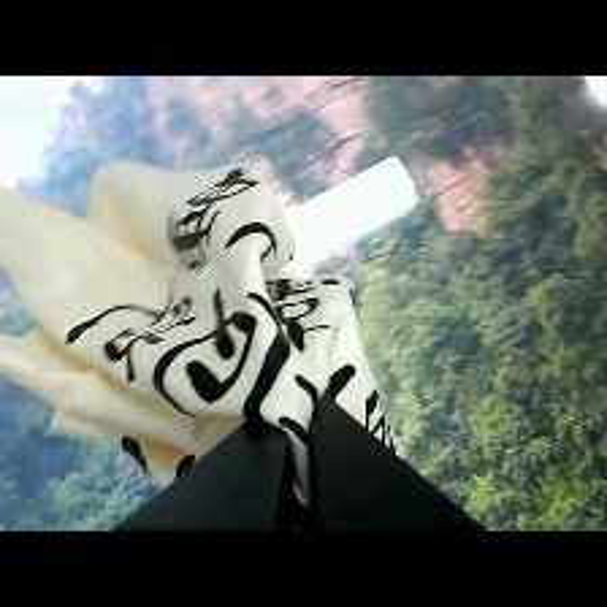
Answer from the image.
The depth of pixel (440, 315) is 53 centimetres.
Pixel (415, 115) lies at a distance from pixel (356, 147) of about 6 centimetres.
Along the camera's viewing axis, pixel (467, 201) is 56 centimetres out.
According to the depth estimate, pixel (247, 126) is 58 centimetres from the camera.
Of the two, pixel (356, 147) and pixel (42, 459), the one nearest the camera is pixel (42, 459).
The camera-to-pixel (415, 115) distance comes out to 58 centimetres.
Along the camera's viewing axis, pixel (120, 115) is 57 centimetres out.
